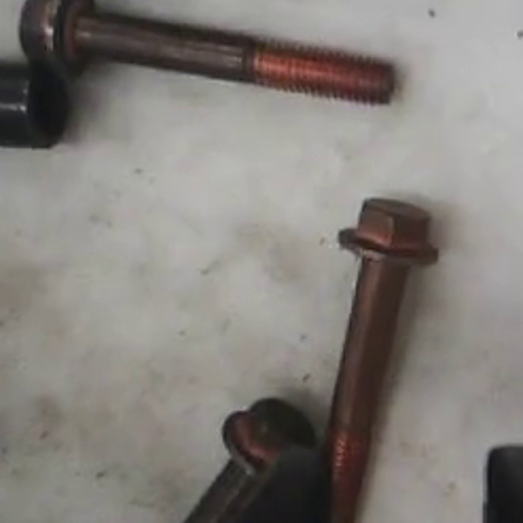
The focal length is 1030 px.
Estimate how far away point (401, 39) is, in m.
0.21
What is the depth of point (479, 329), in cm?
21.2
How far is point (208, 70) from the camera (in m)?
0.21
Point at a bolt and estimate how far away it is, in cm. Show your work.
Pixel: (62, 30)
Endpoints: (22, 22), (334, 51)
Apparent size = √((334 − 22)² + (51 − 22)²) = 313 px
Real size ≈ 6.2 cm
Depth = focal length × real size / apparent size = 1030 × 6.2 / 313 = 20.4 cm
